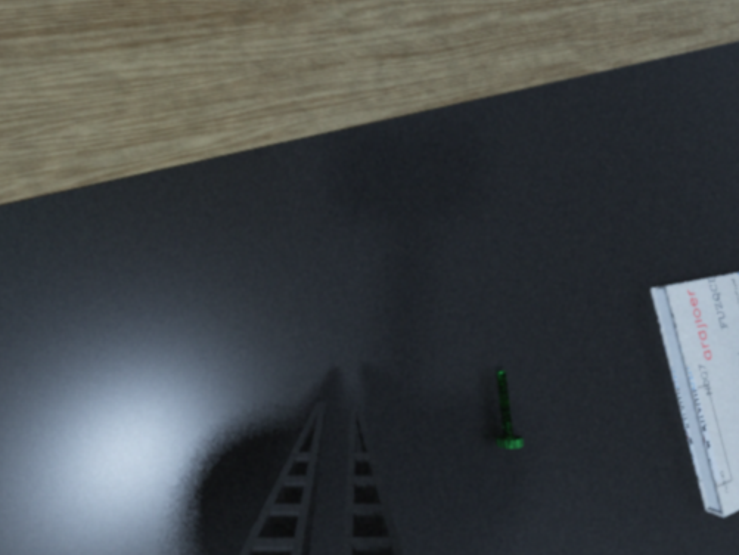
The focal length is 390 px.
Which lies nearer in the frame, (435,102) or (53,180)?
(53,180)

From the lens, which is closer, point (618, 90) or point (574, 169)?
point (574, 169)

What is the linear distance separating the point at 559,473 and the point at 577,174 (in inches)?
7.62

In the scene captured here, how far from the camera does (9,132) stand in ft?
3.220

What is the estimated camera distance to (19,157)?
3.214 ft

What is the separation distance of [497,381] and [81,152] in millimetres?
1205

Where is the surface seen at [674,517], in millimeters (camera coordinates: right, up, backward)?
(195, -153, -253)

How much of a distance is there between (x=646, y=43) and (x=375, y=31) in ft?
4.355

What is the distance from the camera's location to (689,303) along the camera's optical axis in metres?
0.271

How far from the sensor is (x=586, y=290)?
0.854 ft

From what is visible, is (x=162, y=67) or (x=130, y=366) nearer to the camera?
(x=130, y=366)

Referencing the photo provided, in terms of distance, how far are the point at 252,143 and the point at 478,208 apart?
3.494 ft

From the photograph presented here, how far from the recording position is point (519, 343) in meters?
0.238

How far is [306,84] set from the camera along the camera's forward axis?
124.4 cm

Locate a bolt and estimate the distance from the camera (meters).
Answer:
(506,434), 0.217 meters

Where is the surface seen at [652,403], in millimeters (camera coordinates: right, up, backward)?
(188, -84, -262)

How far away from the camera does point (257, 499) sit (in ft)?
0.599

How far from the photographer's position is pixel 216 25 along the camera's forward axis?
118.5 centimetres
